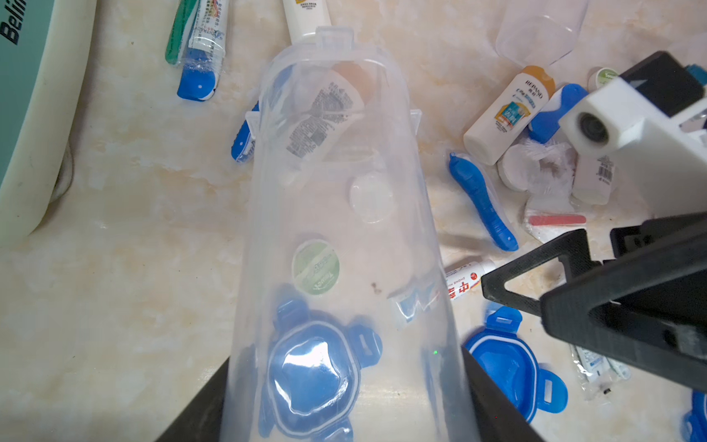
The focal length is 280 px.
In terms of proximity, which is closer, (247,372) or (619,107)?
(247,372)

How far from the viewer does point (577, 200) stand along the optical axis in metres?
0.32

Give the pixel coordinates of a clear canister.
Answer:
[344,227]

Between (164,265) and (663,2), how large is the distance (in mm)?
689

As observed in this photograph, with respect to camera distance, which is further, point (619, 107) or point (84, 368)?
point (84, 368)

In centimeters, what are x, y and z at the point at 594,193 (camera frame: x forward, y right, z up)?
(29.7, 24.9, 2.7)

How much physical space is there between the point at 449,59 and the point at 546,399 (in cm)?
33.4

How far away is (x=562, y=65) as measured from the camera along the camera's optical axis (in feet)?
1.10

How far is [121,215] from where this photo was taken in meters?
0.22

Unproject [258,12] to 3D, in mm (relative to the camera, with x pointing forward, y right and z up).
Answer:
(261, -93, 191)

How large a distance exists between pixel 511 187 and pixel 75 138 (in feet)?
1.31

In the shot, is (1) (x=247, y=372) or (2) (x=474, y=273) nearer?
(1) (x=247, y=372)

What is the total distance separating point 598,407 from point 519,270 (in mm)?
215

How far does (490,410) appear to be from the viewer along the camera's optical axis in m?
0.07

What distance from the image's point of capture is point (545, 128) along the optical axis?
300 mm

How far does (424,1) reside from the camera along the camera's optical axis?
302 mm

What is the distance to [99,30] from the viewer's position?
0.745ft

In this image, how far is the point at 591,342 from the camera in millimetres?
114
